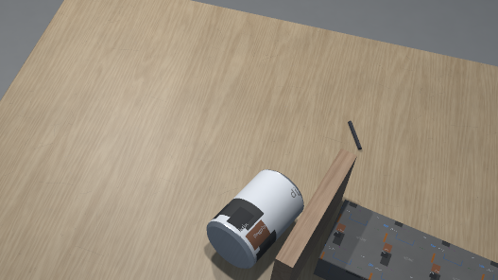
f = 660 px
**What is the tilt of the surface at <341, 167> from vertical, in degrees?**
89°

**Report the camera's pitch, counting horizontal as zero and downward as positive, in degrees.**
52°

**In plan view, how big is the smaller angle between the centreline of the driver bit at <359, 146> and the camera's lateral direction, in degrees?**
78°

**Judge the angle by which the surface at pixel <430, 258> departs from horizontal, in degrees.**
0°

